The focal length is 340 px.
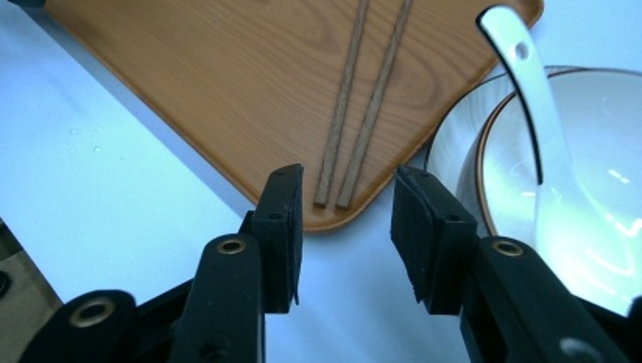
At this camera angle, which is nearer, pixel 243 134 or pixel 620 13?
pixel 243 134

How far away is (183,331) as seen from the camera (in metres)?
0.050

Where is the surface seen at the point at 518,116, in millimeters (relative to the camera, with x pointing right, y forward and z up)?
(76, 130, 25)

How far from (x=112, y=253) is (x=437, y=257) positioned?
0.166 meters

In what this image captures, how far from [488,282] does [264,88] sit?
0.188 metres

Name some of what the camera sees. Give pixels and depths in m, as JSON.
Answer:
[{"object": "chopsticks", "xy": [376, 102], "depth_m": 0.214}, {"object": "bowl", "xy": [613, 120], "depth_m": 0.145}]

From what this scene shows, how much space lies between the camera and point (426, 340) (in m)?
0.159

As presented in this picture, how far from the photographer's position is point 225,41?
0.779 ft

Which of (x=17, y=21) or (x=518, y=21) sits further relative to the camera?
(x=17, y=21)

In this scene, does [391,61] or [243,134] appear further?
[391,61]

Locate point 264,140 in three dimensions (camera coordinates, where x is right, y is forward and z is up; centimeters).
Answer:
(-3.4, 20.2, 2.4)

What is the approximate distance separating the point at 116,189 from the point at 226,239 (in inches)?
5.87

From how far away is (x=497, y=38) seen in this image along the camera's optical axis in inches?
4.84

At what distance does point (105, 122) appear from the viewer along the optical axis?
0.207m

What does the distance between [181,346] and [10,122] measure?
241 millimetres

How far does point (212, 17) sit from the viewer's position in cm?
24.8

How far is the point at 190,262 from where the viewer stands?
0.171m

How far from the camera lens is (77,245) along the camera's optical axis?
174mm
